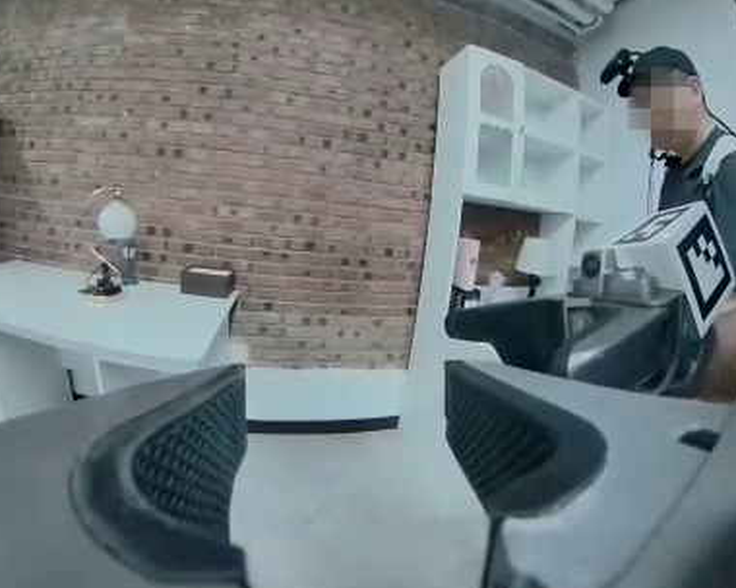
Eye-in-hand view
> Estimate the camera's range to the lamp @ (117, 219).
From the lens, the lamp @ (117, 219) is about 75.5 cm away.
> how far is pixel (153, 105) from the lamp @ (117, 219) in real life
The distance from the lamp @ (117, 219) to pixel (153, 105) is 59.3 cm.
> Depth ordering question: pixel (126, 211) in front of pixel (533, 188) relative to the camera? Return a boolean.
true
